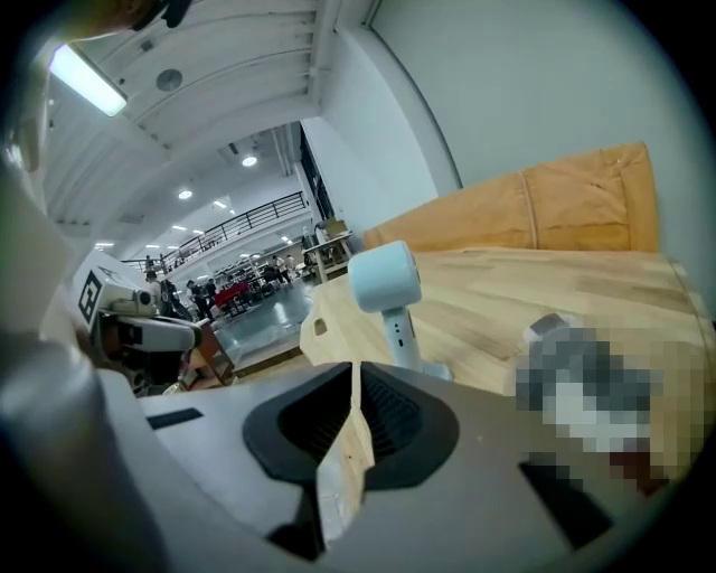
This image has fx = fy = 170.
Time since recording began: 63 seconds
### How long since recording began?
It has been 63 seconds since recording began.

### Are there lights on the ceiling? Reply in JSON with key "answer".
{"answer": "yes"}

### Could you tell me how far apart point column 458, row 226 and point column 337, row 232 really are (cm)?
167.1 cm

### Find the real distance, not the image one, between the fan @ column 388, row 287 and point column 452, row 169. Measure in cm.
104.4 cm

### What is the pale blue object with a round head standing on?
It is standing on a wooden table.

### Can you tell how far point column 458, row 226 is from the camera (cm)?
70.4 cm

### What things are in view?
In view are a pale blue device on a handle, a wooden table, an orange-brown padded panel, a black and grey gripper, a robot arm, a railing, ceiling lights and some people in the background.

